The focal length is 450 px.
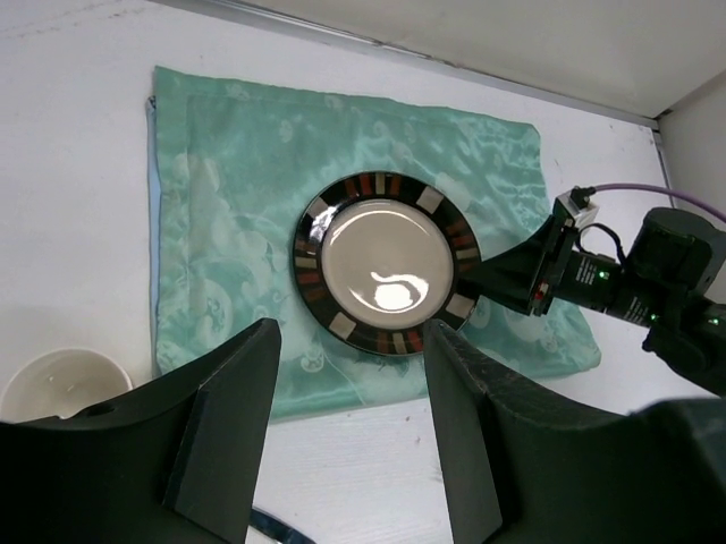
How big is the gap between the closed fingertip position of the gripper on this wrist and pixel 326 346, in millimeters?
337

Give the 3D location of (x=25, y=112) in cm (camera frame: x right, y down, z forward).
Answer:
(-33.5, -16.3, 43.2)

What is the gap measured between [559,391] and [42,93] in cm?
69.4

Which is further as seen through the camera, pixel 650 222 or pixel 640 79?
pixel 640 79

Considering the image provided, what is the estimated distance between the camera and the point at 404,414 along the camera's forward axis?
502mm

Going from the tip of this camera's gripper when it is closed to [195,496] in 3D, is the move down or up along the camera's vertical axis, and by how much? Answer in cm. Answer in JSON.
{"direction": "down", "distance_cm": 2.3}

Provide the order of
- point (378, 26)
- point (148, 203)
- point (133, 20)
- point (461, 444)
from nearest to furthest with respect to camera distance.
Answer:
point (461, 444) < point (148, 203) < point (133, 20) < point (378, 26)

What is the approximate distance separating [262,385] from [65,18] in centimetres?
54.9

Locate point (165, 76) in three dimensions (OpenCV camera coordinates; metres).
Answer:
(-0.225, -0.226, 0.491)

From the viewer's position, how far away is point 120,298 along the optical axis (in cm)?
42.0

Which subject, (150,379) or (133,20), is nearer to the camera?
(150,379)

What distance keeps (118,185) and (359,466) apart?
1.253ft

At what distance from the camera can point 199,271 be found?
1.477ft

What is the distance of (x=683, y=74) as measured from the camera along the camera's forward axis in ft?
2.517

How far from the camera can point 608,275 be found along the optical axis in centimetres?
44.6

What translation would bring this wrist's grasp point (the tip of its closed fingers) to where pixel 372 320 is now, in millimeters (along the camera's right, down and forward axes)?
(13, 31, 354)

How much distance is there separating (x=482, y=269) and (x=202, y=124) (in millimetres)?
353

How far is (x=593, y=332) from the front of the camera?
2.109 feet

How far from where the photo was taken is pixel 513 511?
67mm

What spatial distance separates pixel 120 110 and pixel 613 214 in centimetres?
72.4

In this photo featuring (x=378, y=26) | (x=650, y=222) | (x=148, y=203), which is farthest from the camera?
(x=378, y=26)

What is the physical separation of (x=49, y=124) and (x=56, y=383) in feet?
0.874

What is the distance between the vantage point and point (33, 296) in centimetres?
39.5

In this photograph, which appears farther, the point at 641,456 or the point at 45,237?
the point at 45,237

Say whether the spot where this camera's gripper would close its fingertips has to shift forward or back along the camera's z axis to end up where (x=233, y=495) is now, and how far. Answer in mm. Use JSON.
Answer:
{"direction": "back", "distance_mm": 50}

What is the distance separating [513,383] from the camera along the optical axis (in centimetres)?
8.9

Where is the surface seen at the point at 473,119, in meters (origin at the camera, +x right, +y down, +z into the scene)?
(0.158, -0.234, 0.652)
